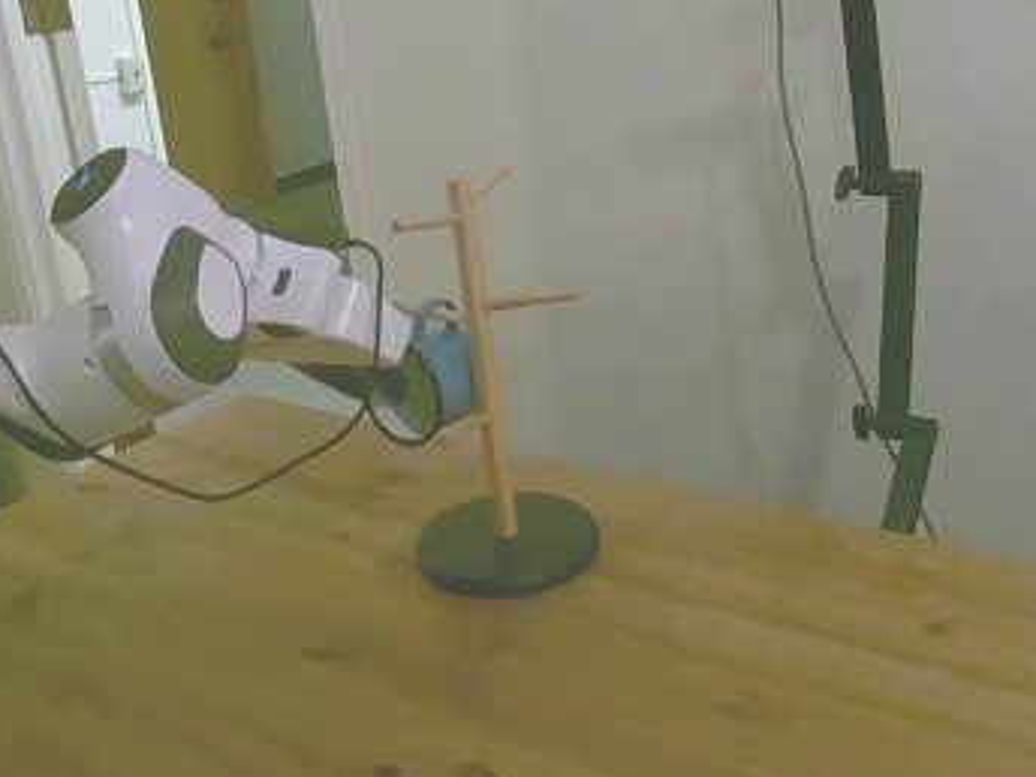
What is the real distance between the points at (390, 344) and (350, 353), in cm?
3.6
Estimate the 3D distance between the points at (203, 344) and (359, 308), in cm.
15.3
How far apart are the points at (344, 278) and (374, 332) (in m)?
0.05
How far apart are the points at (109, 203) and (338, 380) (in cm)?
31.4
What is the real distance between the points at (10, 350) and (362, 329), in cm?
24.3
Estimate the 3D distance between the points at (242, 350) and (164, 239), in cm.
8.9
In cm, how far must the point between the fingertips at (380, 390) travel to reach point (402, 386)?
3.0
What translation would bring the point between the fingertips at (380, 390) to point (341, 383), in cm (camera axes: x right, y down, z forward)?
-3.3, -0.6, -0.8
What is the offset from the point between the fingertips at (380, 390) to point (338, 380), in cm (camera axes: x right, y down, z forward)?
-3.6, -0.9, -1.1
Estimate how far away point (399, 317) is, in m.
0.89
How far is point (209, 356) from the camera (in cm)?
74.4
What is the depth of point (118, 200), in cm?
76.3
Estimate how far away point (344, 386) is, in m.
1.02
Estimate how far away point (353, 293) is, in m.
0.86
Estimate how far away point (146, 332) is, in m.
0.73
